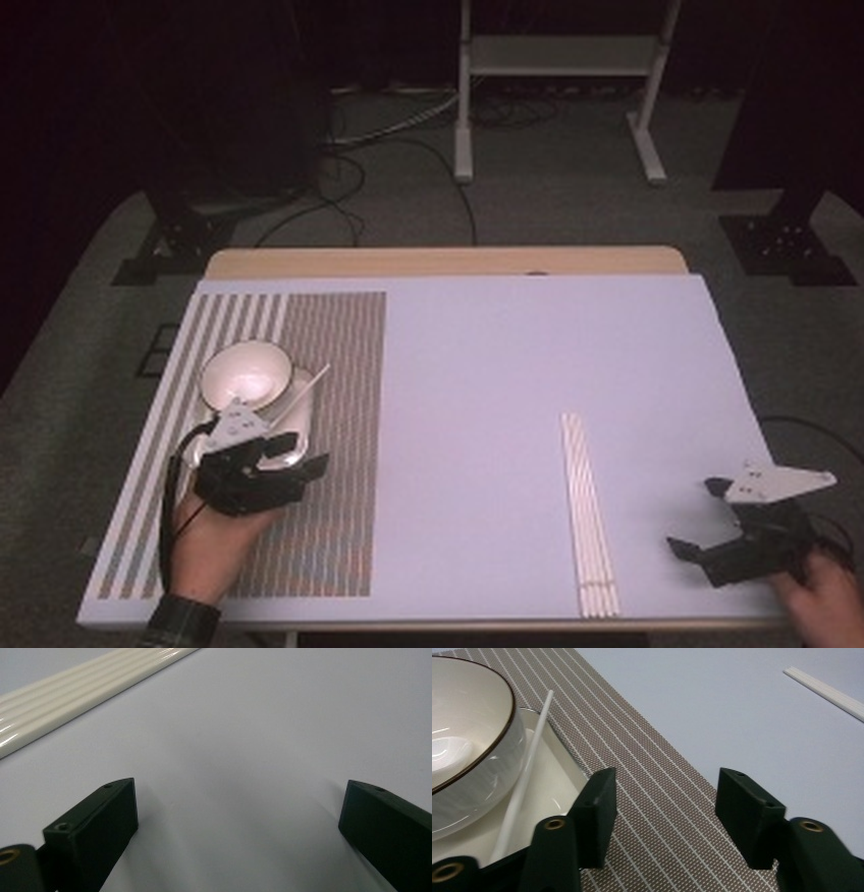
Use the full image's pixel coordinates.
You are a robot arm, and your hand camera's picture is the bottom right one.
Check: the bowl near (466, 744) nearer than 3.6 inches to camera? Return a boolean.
False
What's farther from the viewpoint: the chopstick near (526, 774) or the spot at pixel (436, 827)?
The chopstick near (526, 774)
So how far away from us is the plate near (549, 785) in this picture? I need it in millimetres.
Approximately 166 millimetres
